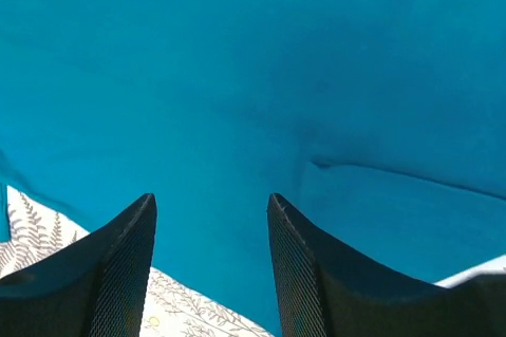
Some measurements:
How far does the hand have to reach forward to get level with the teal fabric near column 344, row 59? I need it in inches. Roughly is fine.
4 inches in the pointing direction.

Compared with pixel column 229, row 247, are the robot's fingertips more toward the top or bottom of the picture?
The robot's fingertips are closer to the top edge than pixel column 229, row 247.

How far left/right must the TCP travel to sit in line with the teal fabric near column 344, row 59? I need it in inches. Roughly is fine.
For the teal fabric near column 344, row 59: 3 inches right.

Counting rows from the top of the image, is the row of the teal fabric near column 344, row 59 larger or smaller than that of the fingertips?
The row number is smaller for the teal fabric near column 344, row 59.

